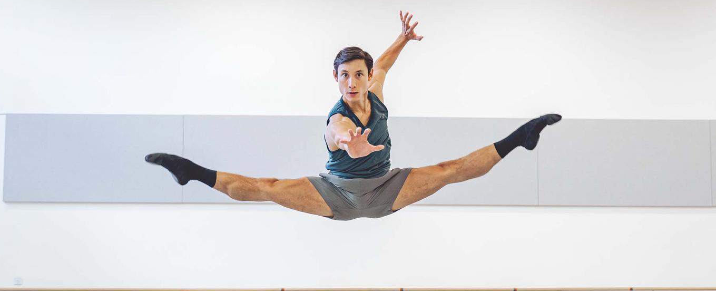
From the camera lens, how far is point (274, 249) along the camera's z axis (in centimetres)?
517

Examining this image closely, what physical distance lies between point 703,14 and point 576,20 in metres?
1.27

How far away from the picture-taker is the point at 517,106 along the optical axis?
5224 millimetres

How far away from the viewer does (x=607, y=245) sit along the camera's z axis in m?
5.17

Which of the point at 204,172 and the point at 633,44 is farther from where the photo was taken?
the point at 633,44

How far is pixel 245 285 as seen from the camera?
17.1ft

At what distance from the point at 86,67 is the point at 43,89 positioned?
0.48 metres

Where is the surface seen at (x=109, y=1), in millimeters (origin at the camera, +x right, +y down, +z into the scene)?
(-2452, -1424, 5443)

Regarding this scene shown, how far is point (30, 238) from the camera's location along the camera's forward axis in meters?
5.29

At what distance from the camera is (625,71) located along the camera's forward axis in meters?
5.28

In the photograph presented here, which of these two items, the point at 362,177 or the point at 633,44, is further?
the point at 633,44

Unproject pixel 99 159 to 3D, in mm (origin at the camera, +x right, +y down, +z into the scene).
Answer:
(-2494, 140, 5317)

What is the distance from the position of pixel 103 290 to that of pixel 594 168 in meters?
4.59

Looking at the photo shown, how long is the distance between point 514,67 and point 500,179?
1.09m

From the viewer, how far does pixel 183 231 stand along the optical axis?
17.1 ft

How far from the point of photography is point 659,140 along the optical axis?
5.23m

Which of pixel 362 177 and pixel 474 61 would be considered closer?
pixel 362 177

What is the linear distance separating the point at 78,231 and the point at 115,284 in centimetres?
62

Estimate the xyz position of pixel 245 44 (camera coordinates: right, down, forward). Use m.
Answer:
(-1.09, -0.98, 5.31)

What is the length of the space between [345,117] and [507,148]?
2.72 feet

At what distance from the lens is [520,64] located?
526cm
